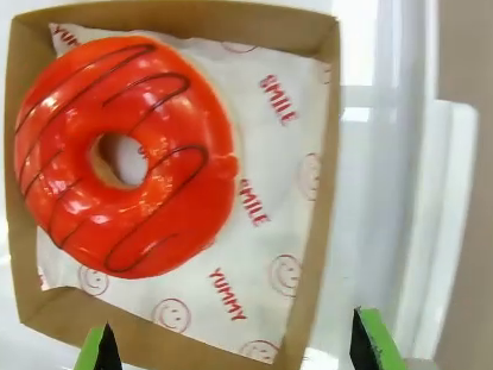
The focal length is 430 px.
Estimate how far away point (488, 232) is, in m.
0.162
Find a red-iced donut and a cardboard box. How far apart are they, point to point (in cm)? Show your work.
Red-iced donut: at (127, 86), depth ~ 14.0 cm
Cardboard box: at (64, 312), depth ~ 19.5 cm
Gap in the image plane ~ 10.4 cm
Depth gap = 19.5 - 14.0 = 5.5 cm
Total distance = sqrt(gap in the image plane**2 + depth gap**2) = sqrt(10.4**2 + 5.5**2) = 11.8 cm
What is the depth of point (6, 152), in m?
0.165
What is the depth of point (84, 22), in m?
0.156
